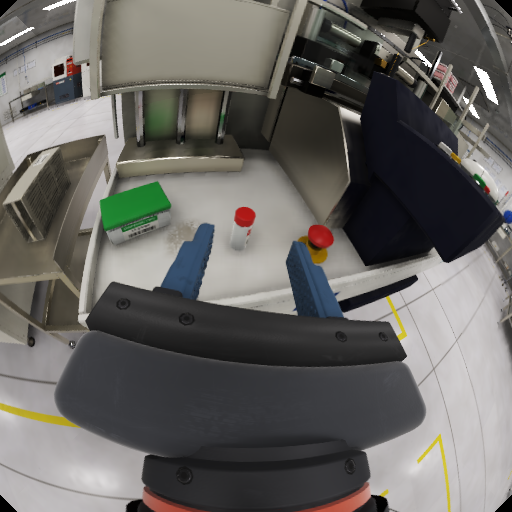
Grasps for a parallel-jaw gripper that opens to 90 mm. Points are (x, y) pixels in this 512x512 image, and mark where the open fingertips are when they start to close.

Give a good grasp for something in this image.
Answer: [[296, 234], [330, 258]]

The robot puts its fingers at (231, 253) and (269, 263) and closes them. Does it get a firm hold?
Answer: No

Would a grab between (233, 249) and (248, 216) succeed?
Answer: Yes

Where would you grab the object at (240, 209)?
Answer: [[223, 227], [258, 235]]

